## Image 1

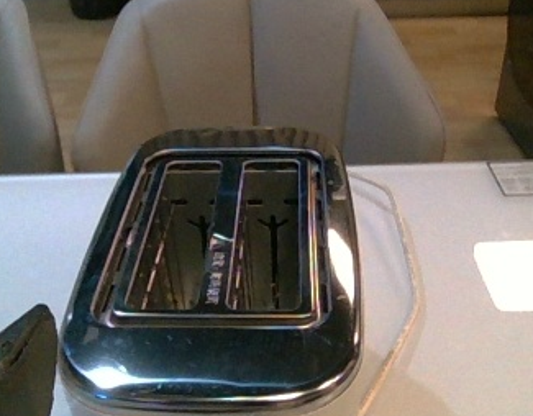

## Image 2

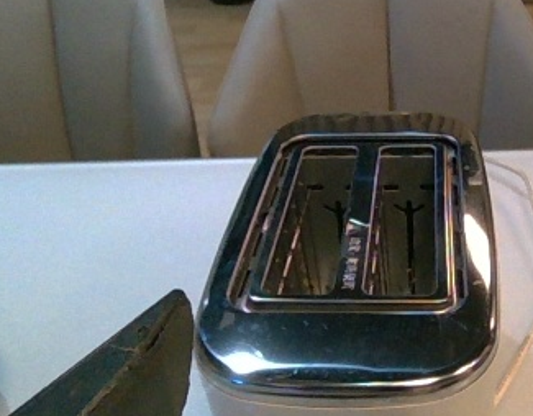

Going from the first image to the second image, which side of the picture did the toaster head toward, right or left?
Right

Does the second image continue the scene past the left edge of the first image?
Yes

